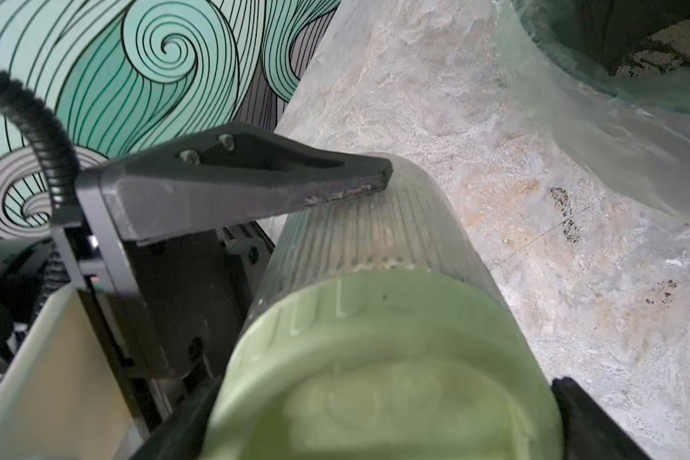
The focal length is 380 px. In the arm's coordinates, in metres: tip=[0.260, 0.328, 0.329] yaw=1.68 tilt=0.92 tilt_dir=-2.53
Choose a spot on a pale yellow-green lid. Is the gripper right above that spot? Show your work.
Pale yellow-green lid: at (382, 413)
Spot straight below the gripper: (385, 400)
Gap right in the picture ≈ 0.007 m
Gap up in the picture ≈ 0.000 m
Picture right, in the arm's axes = (cos(yaw), sin(yaw)) = (cos(1.68), sin(1.68)) = (-0.109, 0.994)
Picture up, in the arm's axes = (-sin(yaw), cos(yaw)) = (-0.994, -0.109)
Move = gap right × picture right + gap up × picture up = 0.007 × (-0.109, 0.994) + 0.000 × (-0.994, -0.109) = (-0.001, 0.007) m
Target = tip + move = (0.260, 0.328) + (-0.001, 0.007) = (0.259, 0.335) m
Length of the move = √((-0.001)² + 0.007²) = 0.007 m
Lined up (within 0.02 m)? 0.007 < 0.02, so yes
